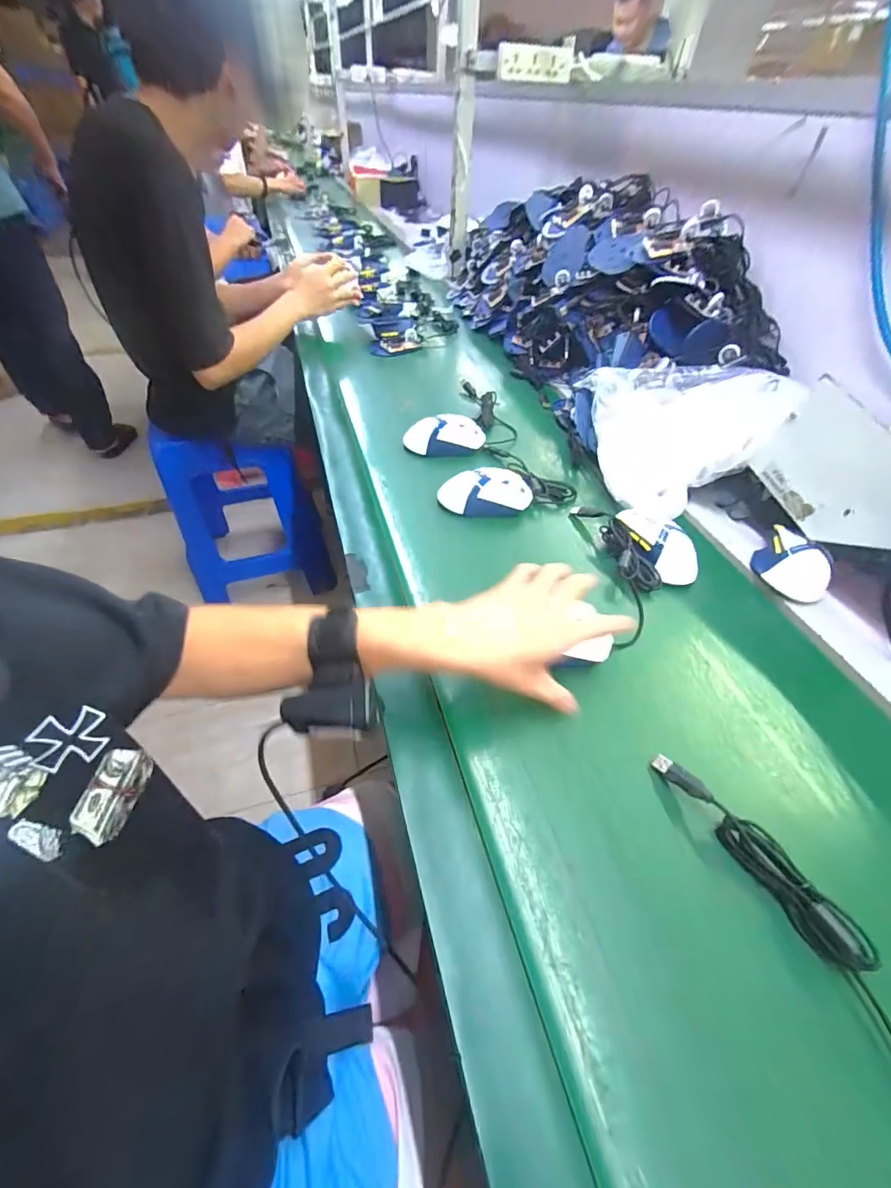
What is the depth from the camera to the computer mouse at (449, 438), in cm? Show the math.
Edges: (402, 438), (485, 434)
Physical size parallel to the image plane ~ 12.8 cm
Size in the image = sqrt((485 - 402)**2 + (438 - 434)**2) = 83 px
Focal length ~ 440 px
Distance from the camera = focal length * physical size / size in the image = 440 * 12.8 / 83 = 67.9 cm
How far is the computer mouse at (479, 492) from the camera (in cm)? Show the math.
Edges: (437, 493), (533, 493)
Physical size parallel to the image plane ~ 12.8 cm
Size in the image = 533 - 437 = 96 px
Distance from the camera = focal length * physical size / size in the image = 440 * 12.8 / 96 = 58.7 cm
